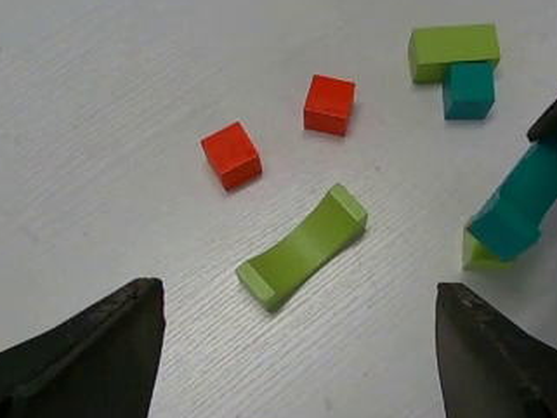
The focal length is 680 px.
**Estimate the camera's range to pixel 146,231. (in mm) Digits only.**
398

**For this image, determine the depth of pixel 452,224. (in mm) Digits only.**
390

**Which has the larger distance to the camera, pixel 403,32 or pixel 422,309?**
pixel 403,32

**distance from camera to pixel 509,283, in mm? Digits only.**
377

